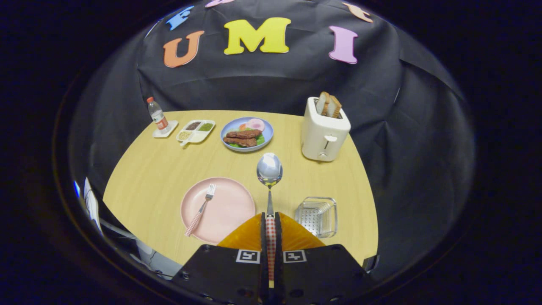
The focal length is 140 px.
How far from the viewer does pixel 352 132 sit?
818mm

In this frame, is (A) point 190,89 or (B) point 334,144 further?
(A) point 190,89

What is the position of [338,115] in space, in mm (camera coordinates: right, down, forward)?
(214, -156, 400)

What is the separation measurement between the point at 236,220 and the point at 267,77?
0.733 m

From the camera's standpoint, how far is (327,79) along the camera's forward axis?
1.922ft

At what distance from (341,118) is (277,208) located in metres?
0.361

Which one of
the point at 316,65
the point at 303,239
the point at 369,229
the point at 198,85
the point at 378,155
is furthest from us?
the point at 378,155

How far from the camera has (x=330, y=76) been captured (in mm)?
568

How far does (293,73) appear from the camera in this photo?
1.924 ft

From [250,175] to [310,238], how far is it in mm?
342

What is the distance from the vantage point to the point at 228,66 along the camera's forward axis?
555 millimetres

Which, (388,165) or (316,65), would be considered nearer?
(316,65)

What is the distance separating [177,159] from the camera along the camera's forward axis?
0.424 meters

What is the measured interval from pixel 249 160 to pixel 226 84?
553 mm

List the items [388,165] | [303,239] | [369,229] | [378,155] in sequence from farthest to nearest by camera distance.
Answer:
[378,155] → [388,165] → [369,229] → [303,239]

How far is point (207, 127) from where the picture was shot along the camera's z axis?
1.763ft

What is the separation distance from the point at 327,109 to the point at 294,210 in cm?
36.4

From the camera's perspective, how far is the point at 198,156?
0.446m

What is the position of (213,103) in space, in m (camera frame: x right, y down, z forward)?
(-0.380, -0.375, 0.728)

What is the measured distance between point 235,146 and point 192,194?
0.239m

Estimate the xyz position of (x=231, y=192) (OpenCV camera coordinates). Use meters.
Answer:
(-0.120, 0.117, 0.353)

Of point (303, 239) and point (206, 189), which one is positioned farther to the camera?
point (206, 189)

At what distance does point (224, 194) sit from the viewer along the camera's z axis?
1.137ft
